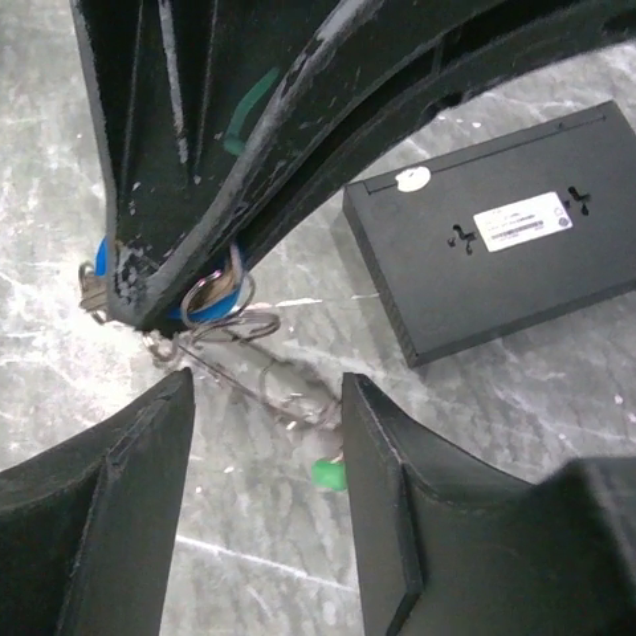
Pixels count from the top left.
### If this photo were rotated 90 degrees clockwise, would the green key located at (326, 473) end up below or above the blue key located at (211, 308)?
below

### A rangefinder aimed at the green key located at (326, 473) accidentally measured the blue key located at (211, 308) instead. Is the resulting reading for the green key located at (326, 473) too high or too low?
too low

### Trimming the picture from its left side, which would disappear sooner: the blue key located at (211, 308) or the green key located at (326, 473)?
the blue key

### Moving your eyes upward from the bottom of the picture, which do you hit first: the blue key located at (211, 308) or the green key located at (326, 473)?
the green key

